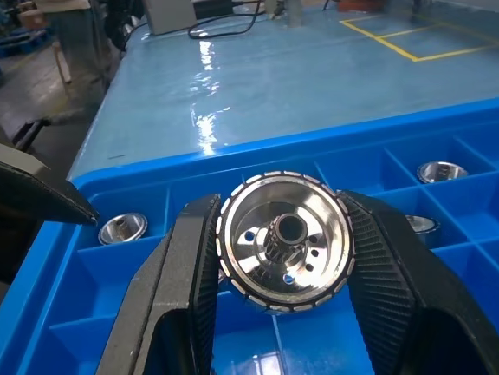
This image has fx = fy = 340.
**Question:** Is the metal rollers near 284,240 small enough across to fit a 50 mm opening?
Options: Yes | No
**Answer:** Yes

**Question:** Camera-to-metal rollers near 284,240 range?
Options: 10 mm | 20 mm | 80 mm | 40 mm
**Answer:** 80 mm

